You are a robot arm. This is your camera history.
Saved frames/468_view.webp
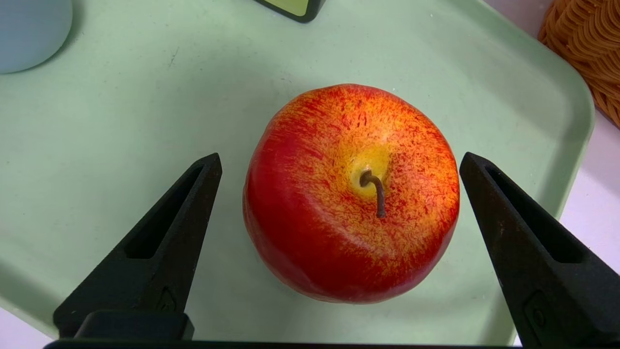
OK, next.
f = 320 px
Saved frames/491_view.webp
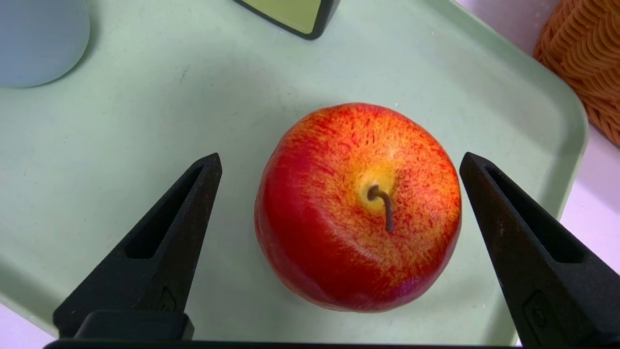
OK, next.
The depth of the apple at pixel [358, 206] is 3.8 inches.
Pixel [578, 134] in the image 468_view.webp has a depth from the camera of 7.6 inches.
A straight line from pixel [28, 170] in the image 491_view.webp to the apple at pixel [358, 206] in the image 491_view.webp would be 5.9 inches long.
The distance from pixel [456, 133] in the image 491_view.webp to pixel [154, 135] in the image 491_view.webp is 6.7 inches.
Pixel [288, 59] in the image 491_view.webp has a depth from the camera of 7.1 inches.
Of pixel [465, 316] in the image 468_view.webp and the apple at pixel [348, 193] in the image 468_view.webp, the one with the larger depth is pixel [465, 316] in the image 468_view.webp.
